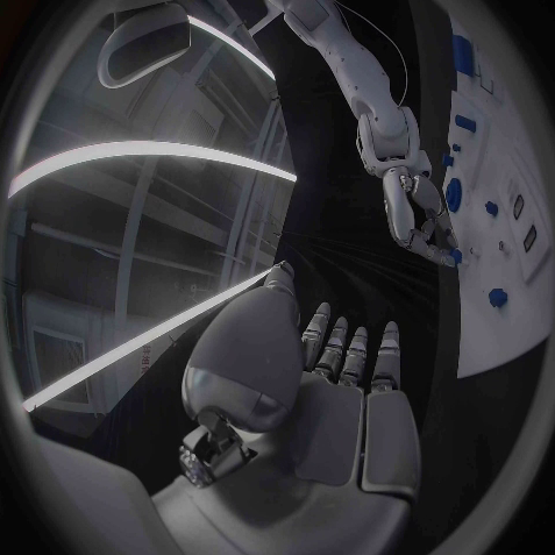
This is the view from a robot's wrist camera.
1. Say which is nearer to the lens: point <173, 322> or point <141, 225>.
Point <173, 322>.
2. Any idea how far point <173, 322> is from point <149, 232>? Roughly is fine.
Approx. 4 feet.
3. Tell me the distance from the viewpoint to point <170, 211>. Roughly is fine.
Approx. 6 feet.
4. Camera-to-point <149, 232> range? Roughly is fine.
Approx. 6 feet.
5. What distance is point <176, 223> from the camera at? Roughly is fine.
Approx. 7 feet.
